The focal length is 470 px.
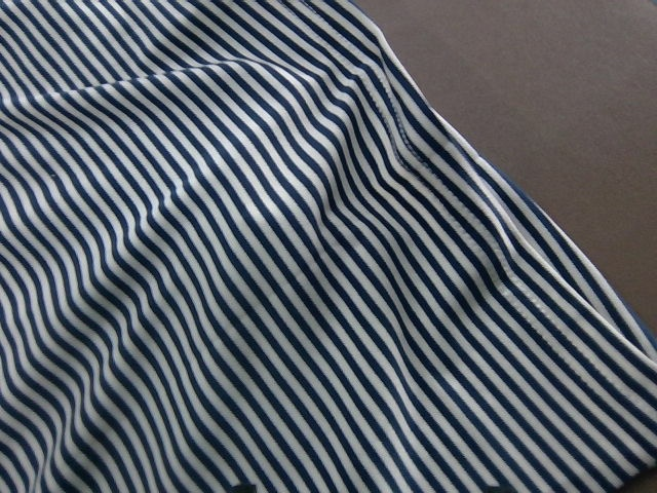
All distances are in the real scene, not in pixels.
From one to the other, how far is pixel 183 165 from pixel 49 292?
0.245 ft

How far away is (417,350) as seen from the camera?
0.177 m

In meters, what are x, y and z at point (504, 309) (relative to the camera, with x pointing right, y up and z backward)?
(0.065, -0.024, -0.177)

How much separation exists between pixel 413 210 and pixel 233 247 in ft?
0.236

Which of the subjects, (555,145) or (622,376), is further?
(555,145)

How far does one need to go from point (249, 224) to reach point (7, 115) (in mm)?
129

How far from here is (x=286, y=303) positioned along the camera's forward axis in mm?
180

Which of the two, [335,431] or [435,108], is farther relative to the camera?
[435,108]

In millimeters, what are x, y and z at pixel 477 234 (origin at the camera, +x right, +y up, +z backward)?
(57, 4, -182)

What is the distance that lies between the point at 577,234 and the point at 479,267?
0.134ft

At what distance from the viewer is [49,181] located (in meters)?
0.207

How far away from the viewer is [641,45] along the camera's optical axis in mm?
199

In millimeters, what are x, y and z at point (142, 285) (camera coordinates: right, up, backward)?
(-75, -16, -190)

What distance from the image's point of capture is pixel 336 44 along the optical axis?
0.207 m

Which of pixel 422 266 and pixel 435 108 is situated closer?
pixel 422 266

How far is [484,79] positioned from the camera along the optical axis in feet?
0.670

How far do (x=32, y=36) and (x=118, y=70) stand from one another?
0.049 meters

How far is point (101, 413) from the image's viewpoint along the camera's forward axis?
180 millimetres

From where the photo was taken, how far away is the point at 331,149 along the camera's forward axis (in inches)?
7.50

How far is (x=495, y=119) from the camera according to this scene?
199 millimetres

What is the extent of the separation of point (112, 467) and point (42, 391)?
41mm
